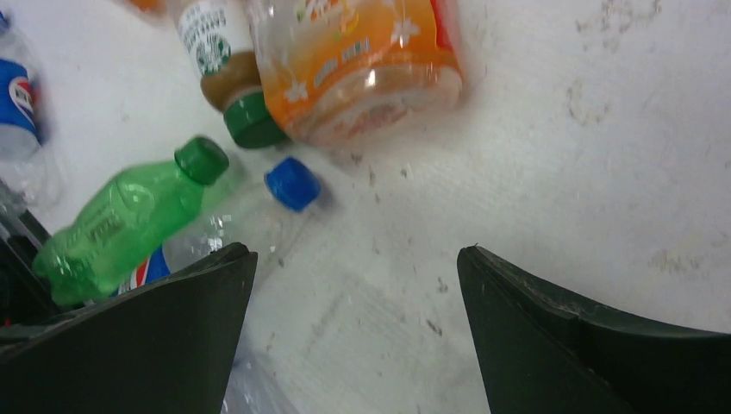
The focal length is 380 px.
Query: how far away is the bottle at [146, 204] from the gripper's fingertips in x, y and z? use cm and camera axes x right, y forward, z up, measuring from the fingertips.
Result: (-13.8, 9.2, 1.9)
